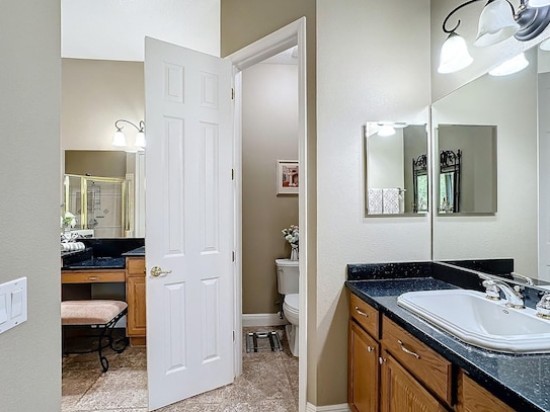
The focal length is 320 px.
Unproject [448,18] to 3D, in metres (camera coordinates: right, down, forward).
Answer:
(0.95, -1.02, 1.82)

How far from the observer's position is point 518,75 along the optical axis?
1.45 meters

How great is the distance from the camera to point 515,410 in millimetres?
754

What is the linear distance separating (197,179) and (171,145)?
10.7 inches

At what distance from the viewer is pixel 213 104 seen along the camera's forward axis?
2227 millimetres

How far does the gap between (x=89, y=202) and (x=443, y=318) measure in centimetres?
328

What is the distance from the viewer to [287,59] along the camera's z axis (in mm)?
3357

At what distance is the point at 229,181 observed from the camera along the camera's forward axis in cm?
228

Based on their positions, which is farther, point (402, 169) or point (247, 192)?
point (247, 192)

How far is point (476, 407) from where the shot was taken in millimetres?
893

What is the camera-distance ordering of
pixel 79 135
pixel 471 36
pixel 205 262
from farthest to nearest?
pixel 79 135
pixel 205 262
pixel 471 36

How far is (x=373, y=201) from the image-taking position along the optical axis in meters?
1.92

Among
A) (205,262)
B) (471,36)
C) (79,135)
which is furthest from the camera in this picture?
(79,135)

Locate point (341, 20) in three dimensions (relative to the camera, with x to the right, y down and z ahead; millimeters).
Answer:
(380, -1061, 1884)

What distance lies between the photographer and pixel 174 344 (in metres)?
2.04

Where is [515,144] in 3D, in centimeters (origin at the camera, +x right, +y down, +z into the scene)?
(108, -28, 150)

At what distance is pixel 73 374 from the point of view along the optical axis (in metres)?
2.41

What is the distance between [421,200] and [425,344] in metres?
1.07

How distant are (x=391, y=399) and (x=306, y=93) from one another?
1.60 m

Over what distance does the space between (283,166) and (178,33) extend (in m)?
1.57

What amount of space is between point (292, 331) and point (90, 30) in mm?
3120

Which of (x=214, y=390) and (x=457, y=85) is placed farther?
(x=214, y=390)

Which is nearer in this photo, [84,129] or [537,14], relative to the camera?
[537,14]
